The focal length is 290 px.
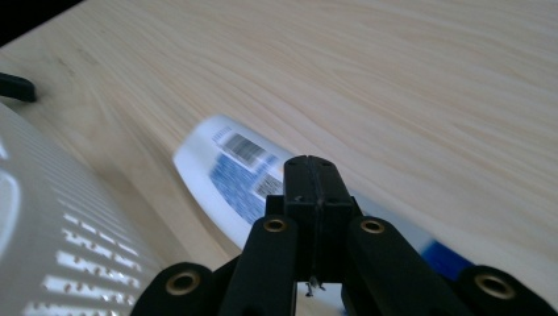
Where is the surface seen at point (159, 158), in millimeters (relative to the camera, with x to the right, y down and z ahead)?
(-94, 1, 225)

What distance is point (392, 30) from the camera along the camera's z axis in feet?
0.832

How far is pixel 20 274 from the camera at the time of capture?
8.4 cm

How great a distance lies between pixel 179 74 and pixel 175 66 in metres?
0.015

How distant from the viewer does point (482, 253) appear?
148 mm

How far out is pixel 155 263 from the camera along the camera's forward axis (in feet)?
0.530

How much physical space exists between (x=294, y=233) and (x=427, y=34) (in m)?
0.246

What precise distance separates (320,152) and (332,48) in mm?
112

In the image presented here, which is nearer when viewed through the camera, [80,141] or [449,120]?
[449,120]

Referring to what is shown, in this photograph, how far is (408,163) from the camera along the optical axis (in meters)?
0.183

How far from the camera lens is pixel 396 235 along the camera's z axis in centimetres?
6.7

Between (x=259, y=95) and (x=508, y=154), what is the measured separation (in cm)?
17.8

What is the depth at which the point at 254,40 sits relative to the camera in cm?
28.5

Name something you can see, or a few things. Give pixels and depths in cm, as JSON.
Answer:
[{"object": "tube", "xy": [237, 163], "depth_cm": 16.3}, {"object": "basket wall", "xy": [59, 242], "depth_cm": 9.8}]

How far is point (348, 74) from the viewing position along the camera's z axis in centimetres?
23.6

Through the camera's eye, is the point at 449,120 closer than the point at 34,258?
No

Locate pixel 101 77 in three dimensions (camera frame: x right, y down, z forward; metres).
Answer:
(-0.188, -0.086, 0.302)

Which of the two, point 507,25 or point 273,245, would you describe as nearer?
point 273,245
